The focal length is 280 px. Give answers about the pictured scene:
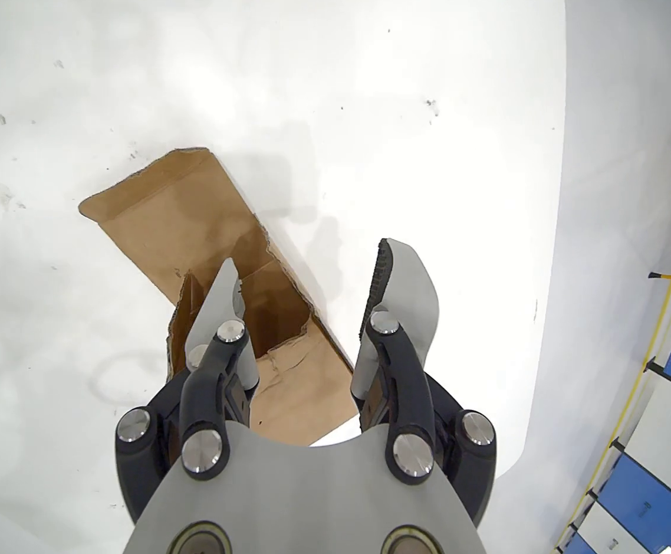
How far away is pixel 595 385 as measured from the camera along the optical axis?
228.4 centimetres

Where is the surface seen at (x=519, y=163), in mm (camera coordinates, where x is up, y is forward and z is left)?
(96, 243, -157)

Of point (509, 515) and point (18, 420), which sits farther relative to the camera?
point (509, 515)

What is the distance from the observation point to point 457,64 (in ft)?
0.622

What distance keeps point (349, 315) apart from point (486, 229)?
0.486 feet

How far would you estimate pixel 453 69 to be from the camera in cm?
19.0

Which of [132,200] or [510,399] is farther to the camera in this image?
[510,399]

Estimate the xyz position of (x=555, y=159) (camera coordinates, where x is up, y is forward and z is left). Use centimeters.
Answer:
(10.5, 25.5, -19.9)

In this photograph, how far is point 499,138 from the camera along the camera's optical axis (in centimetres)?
22.7

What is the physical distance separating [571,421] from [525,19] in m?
3.181

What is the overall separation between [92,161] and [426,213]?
22.4 cm

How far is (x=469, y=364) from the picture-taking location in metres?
0.341

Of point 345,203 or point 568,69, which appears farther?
point 568,69

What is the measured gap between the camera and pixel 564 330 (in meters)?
1.740

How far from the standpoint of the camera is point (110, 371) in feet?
0.640

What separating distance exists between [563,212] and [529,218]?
4.470 feet

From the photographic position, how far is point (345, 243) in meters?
0.218
